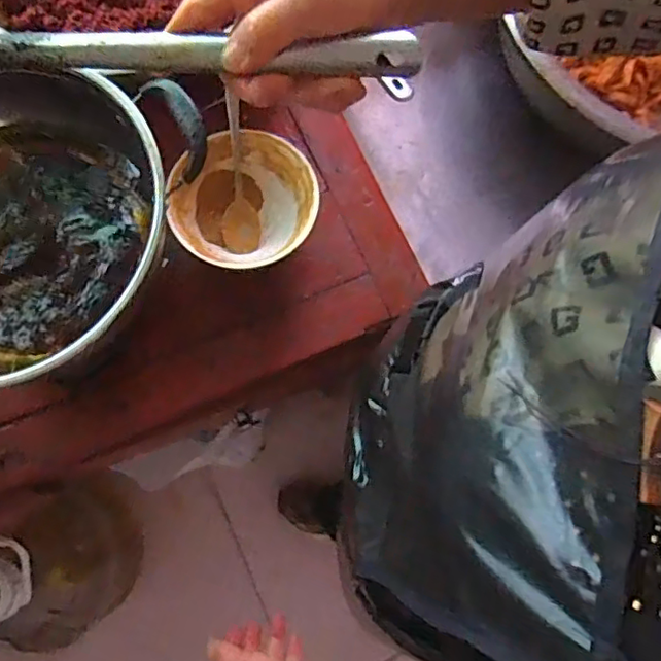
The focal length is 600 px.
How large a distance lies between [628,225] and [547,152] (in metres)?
0.737

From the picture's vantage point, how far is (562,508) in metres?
0.219

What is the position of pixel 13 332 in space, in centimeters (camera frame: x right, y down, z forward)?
(-25.4, 0.1, 45.5)

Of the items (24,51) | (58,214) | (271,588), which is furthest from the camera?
(271,588)

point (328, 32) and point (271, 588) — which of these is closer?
point (328, 32)

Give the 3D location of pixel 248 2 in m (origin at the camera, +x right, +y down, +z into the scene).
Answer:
(-0.042, -0.168, 0.293)

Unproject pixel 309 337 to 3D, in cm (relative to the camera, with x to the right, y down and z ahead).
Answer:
(-2.2, 0.5, 57.2)

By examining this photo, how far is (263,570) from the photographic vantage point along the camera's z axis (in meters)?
1.349

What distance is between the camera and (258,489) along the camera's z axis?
4.440 feet

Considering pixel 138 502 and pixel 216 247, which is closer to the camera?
pixel 216 247

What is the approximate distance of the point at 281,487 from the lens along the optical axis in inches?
53.43

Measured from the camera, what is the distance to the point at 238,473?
52.72 inches

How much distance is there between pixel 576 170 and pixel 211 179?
0.560m

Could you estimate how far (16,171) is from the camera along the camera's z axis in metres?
0.444

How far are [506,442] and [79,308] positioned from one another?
13.56 inches

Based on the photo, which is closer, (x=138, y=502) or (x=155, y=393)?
(x=155, y=393)

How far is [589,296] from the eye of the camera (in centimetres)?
22.2

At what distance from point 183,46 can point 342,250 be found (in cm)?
30.6

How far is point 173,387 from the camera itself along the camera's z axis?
0.567m

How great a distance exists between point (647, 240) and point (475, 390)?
0.085 meters

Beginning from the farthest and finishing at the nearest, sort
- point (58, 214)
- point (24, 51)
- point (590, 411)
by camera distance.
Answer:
point (58, 214) → point (24, 51) → point (590, 411)

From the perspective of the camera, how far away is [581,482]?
0.216 metres

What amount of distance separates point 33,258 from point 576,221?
16.09 inches
